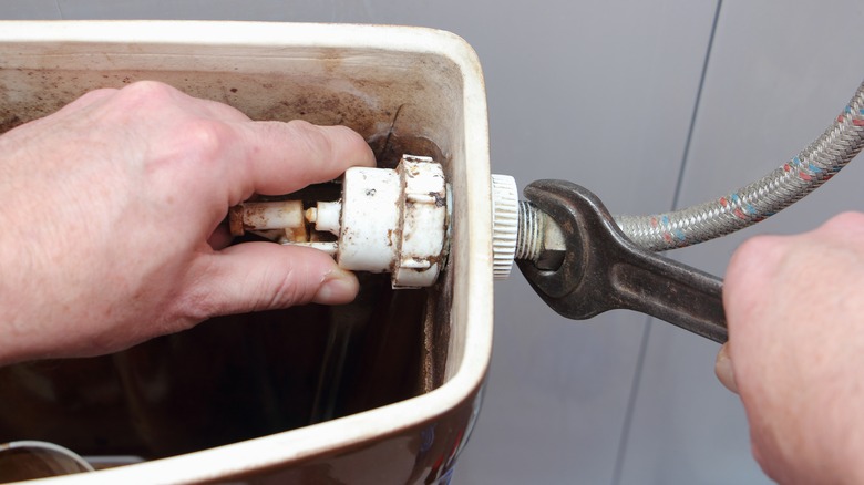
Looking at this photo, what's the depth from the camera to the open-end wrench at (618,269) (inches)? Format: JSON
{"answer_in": 16.1}
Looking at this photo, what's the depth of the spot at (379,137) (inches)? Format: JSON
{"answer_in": 17.5}
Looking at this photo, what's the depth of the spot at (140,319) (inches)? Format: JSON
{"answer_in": 15.2}
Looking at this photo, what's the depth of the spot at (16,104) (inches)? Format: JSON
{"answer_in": 16.6}
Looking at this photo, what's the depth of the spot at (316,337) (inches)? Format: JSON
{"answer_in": 19.3}
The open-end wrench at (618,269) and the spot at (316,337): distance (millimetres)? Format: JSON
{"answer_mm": 145}
